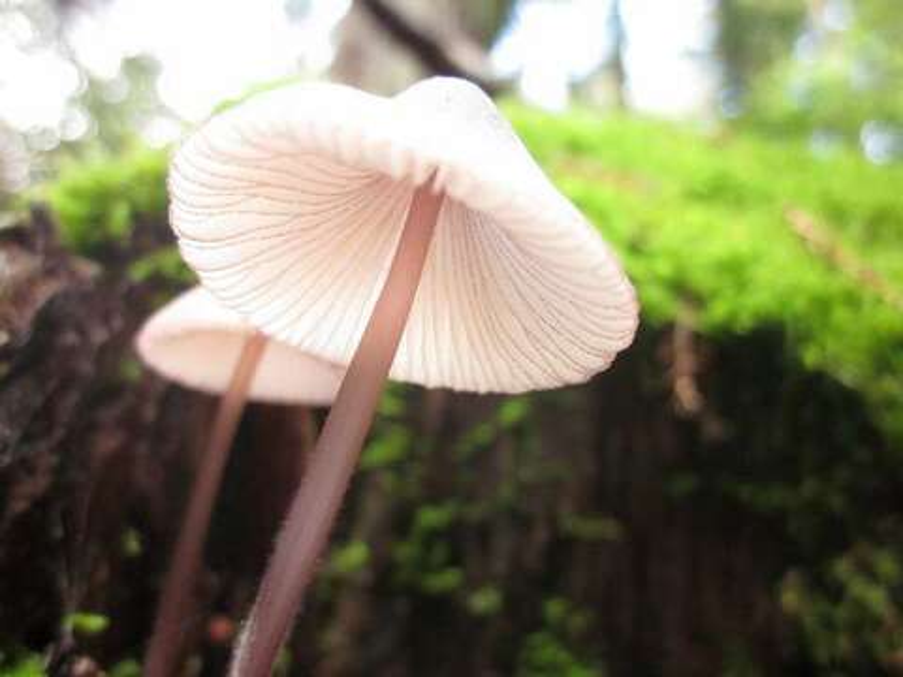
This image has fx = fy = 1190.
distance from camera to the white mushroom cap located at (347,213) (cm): 9
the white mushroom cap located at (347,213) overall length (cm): 3
